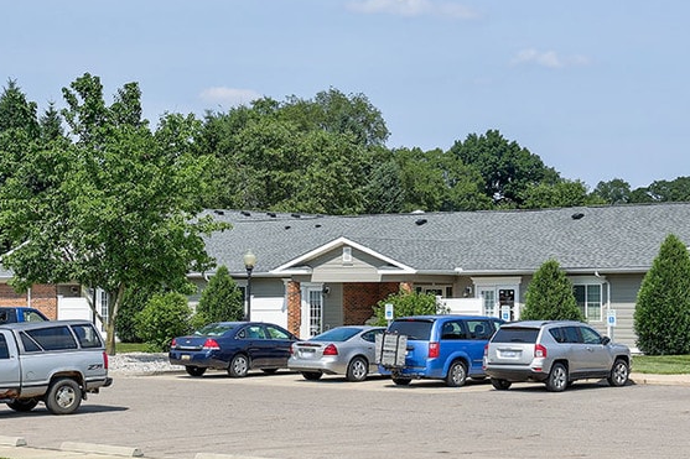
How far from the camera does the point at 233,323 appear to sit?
41.7 meters

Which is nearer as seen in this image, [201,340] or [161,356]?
[201,340]

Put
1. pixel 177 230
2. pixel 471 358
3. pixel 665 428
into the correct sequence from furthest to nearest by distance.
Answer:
1. pixel 177 230
2. pixel 471 358
3. pixel 665 428

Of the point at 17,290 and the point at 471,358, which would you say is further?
the point at 17,290

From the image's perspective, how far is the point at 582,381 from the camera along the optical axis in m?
38.7

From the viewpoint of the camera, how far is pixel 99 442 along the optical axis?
23006mm

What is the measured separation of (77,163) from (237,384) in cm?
1186

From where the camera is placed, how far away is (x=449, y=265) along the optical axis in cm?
5362

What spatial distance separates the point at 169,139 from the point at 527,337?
1749 cm

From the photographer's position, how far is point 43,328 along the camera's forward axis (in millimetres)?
28989

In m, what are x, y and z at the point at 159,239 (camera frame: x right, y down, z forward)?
(-5.72, 0.31, 46.14)

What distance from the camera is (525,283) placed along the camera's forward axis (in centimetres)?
5215

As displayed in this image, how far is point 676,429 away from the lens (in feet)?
80.4

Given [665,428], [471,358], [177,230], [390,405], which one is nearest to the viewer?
[665,428]

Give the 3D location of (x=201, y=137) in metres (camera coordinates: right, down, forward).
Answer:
(-4.83, -3.08, 50.39)

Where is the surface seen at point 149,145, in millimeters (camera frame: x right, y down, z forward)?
(-6215, -2674, 47612)

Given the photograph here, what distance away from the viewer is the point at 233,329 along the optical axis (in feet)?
136

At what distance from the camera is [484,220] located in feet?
201

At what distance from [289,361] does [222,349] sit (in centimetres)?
200

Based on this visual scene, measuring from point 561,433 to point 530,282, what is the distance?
2693 centimetres

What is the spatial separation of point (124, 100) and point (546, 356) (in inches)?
784

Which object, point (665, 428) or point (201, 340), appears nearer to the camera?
point (665, 428)

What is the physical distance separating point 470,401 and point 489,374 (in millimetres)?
3739
